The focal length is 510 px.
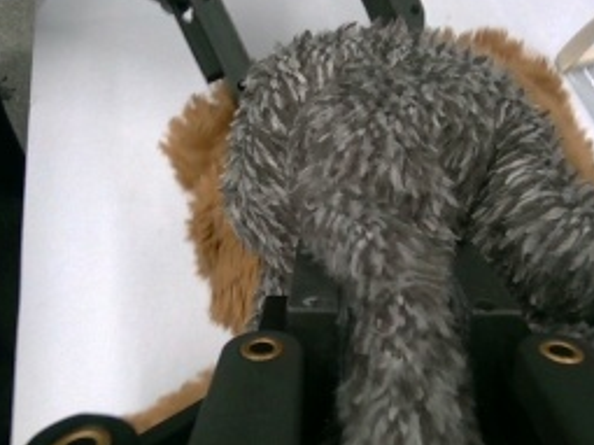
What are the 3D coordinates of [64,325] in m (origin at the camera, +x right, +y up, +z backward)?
(-0.102, -0.045, -0.229)

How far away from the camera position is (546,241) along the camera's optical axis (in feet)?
0.325

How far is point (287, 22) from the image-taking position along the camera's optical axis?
31.6cm

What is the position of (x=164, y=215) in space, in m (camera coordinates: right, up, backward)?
(-0.065, 0.003, -0.254)

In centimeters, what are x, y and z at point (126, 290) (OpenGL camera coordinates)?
(-7.7, -3.1, -23.5)

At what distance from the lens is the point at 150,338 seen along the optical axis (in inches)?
8.76

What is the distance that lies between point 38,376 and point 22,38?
4.492 feet

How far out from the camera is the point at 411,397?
0.069 m

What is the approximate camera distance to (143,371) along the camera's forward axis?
0.216 m

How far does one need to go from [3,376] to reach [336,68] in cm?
28.4

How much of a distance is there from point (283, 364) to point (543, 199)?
71 millimetres

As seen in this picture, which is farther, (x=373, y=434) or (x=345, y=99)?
(x=345, y=99)

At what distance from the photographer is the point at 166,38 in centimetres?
31.6

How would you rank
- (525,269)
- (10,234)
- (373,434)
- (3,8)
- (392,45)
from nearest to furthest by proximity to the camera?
(373,434) < (525,269) < (392,45) < (10,234) < (3,8)

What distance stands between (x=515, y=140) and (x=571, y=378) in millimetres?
71

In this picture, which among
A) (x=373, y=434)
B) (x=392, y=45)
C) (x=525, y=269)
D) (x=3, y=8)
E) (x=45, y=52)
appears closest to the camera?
(x=373, y=434)

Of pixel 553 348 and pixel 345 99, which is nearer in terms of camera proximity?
pixel 553 348

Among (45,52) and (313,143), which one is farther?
(45,52)

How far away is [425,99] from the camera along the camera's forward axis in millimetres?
117

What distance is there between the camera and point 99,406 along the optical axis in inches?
8.25

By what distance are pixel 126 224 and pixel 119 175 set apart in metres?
0.030

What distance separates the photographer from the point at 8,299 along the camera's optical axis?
1.071ft

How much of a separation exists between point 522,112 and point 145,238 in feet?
0.595
